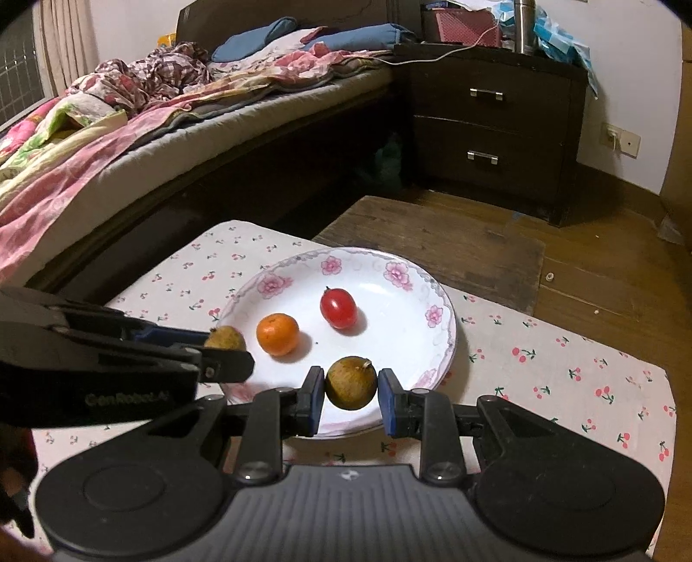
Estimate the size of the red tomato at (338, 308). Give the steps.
Physical size ≈ 3.3 cm
Edge pixels: (338, 288), (338, 329)
Size in pixels = 329 - 288 = 41 px
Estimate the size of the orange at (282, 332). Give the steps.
Physical size ≈ 3.4 cm
Edge pixels: (257, 341), (298, 327)
Size in pixels = √((298 - 257)² + (341 - 327)²) = 43 px
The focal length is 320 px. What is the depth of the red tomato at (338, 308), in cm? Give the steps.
Depth = focal length · physical size / size in pixels = 320 · 3.3 / 41 = 25.8 cm
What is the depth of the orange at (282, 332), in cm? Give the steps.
Depth = focal length · physical size / size in pixels = 320 · 3.4 / 43 = 25.3 cm
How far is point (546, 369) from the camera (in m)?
0.214
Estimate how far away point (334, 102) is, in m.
0.627
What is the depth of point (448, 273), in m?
0.337
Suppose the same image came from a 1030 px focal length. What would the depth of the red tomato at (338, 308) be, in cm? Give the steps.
Depth = focal length · physical size / size in pixels = 1030 · 3.3 / 41 = 82.9 cm
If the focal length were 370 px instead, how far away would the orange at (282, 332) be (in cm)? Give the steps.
Depth = focal length · physical size / size in pixels = 370 · 3.4 / 43 = 29.3 cm
